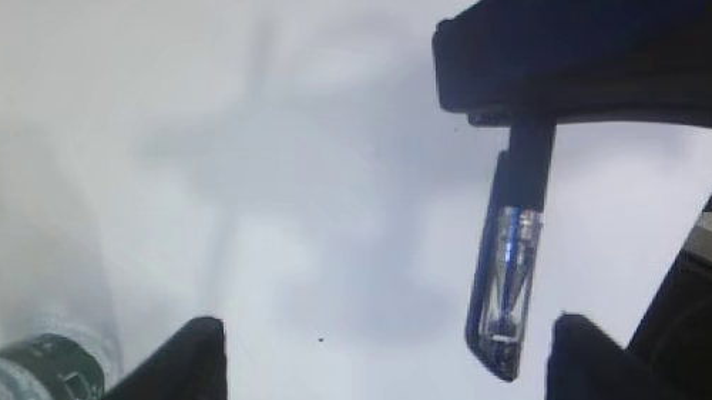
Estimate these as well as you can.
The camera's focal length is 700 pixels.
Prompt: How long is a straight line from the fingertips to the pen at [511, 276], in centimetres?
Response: 5 centimetres

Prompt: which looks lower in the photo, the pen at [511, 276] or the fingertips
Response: the fingertips

